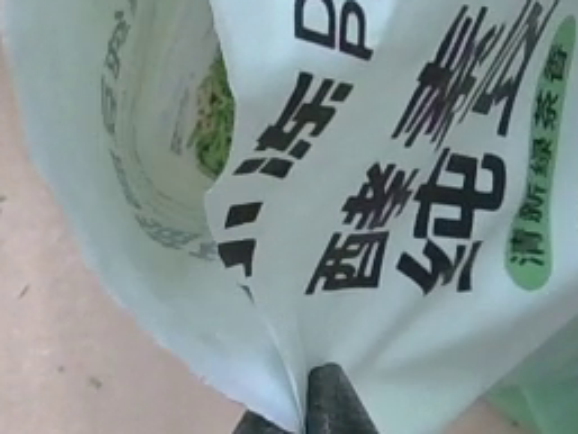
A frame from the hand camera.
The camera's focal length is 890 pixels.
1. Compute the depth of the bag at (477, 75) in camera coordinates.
About 13.2 cm
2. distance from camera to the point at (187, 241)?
About 11.6 cm
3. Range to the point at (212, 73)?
About 12.4 cm
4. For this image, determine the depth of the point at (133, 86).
About 11.6 cm
